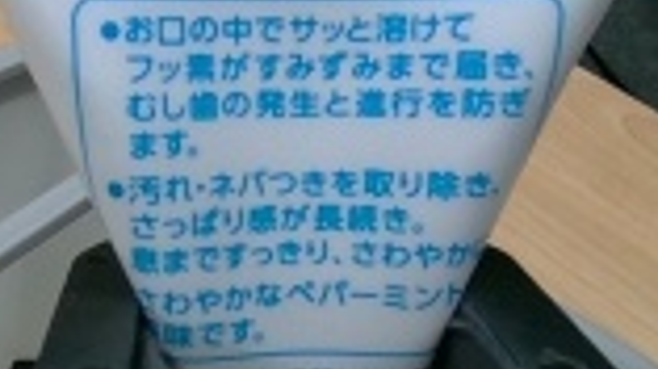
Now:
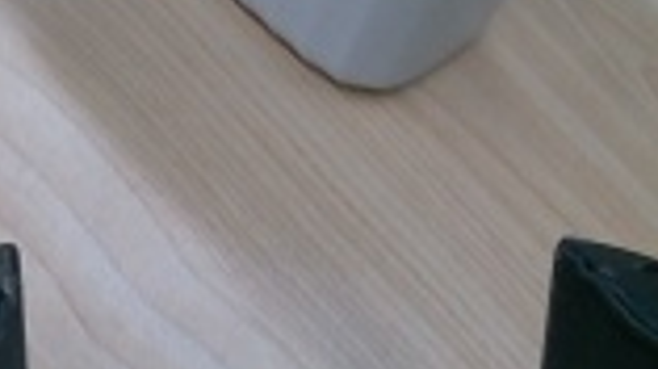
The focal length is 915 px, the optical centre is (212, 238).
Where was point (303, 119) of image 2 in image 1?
out of view
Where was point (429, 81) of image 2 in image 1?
out of view
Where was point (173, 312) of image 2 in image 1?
out of view
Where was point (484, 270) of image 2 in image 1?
out of view
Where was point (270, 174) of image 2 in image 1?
out of view
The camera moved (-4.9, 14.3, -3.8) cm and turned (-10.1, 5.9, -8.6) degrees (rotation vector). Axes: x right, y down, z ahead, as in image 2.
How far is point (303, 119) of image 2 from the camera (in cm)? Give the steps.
Match in image 1: out of view, so can't triangulate
Depth by eye ≈ 23.0 cm
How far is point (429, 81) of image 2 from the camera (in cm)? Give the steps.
Match in image 1: out of view, so can't triangulate
Depth by eye ≈ 24.6 cm
